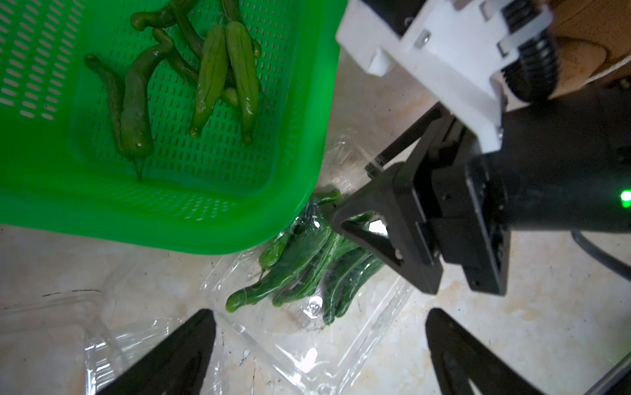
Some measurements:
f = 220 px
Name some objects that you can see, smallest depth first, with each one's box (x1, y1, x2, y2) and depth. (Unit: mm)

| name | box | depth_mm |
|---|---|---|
| green chili pepper | [121, 29, 175, 182] | 186 |
| green chili pepper | [189, 25, 229, 138] | 192 |
| green chili pepper | [226, 22, 260, 145] | 197 |
| green chili pepper | [84, 54, 127, 157] | 200 |
| green chili pepper | [226, 215, 332, 312] | 202 |
| green chili pepper | [258, 229, 292, 270] | 203 |
| green chili pepper | [131, 0, 199, 32] | 205 |
| green chili pepper | [273, 233, 359, 307] | 206 |
| green chili pepper | [168, 2, 205, 59] | 210 |
| green chili pepper | [335, 255, 384, 318] | 218 |
| green chili pepper | [322, 248, 370, 325] | 219 |
| clear plastic container | [202, 135, 411, 395] | 223 |

